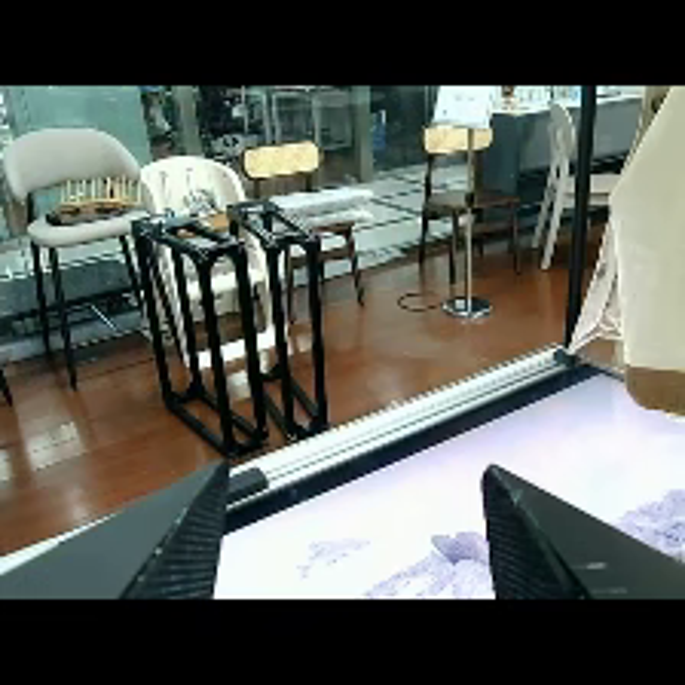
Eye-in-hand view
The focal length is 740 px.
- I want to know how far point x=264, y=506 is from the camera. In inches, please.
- ~39.5 in
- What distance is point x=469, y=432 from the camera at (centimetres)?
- ~114.4 cm
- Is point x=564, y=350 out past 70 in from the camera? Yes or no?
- no
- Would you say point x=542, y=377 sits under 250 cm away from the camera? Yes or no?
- yes
